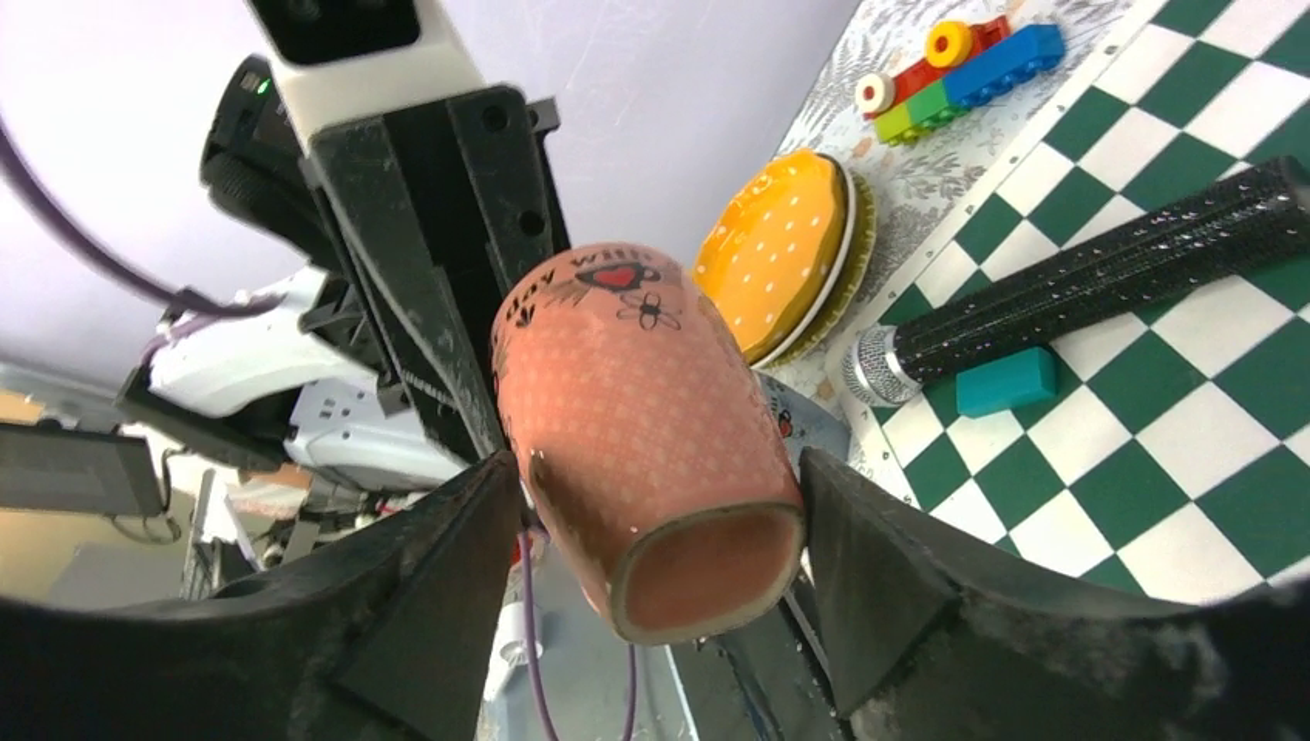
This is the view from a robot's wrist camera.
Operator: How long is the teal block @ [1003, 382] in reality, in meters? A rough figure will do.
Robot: Around 0.05 meters.
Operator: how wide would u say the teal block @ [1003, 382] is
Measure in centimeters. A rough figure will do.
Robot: Around 3 centimeters.
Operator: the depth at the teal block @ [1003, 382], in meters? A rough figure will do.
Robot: Around 0.35 meters.
